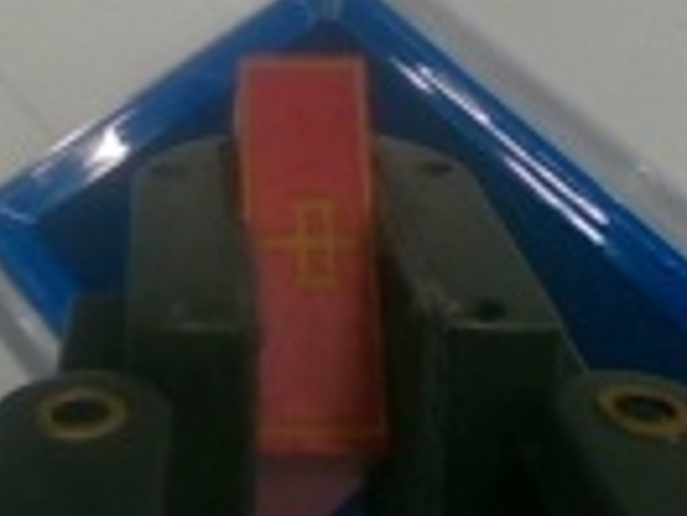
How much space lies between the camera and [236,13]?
0.222 m

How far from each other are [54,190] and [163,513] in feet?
0.421

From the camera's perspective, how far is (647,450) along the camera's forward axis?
0.071 m

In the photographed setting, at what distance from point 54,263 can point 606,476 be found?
12.6 cm

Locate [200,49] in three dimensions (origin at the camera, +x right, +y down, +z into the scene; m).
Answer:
(-0.028, -0.041, 0.218)

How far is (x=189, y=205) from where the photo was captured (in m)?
0.093

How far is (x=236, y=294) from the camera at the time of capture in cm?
8.1

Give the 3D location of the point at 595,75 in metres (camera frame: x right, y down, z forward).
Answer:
(0.046, -0.034, 0.216)

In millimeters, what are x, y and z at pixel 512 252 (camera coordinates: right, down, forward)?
(12, -1, 87)

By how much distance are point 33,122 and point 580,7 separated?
4.24 inches

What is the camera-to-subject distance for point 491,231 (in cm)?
9.0

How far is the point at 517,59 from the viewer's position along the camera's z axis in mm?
218

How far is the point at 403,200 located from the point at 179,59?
0.132 m

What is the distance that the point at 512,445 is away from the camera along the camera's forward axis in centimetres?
7.9

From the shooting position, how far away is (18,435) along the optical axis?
68mm

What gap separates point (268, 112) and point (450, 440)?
3.3cm

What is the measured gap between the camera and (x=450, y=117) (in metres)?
0.192
